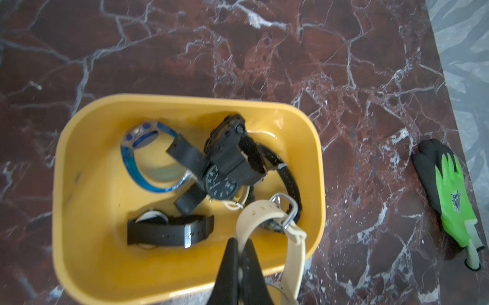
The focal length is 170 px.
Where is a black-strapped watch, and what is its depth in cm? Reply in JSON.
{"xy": [157, 229], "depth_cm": 17.9}
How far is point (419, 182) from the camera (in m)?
0.340
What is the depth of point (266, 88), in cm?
26.0
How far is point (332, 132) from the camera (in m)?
0.289
